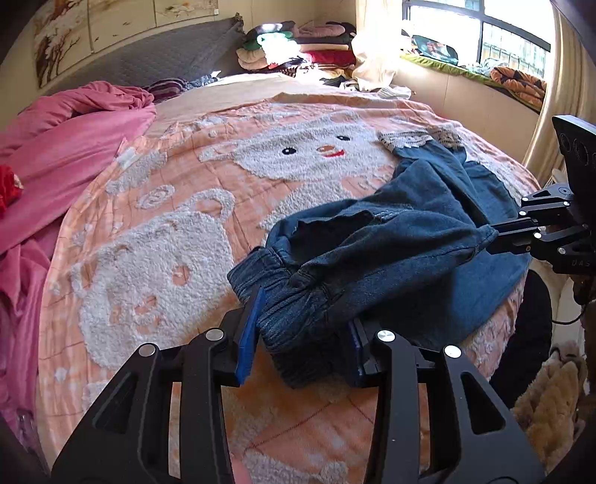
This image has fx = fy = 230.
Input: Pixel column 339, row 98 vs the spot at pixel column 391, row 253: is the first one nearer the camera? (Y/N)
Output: N
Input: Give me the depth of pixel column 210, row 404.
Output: 4.6 centimetres
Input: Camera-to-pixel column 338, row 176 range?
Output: 30.9 centimetres
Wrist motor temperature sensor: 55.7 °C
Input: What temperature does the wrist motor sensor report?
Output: The wrist motor sensor reports a temperature of 55.7 °C.
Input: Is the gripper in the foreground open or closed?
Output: It is open.
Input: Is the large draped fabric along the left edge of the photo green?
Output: No, it is pink.
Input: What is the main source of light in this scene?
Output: Daylight from the window
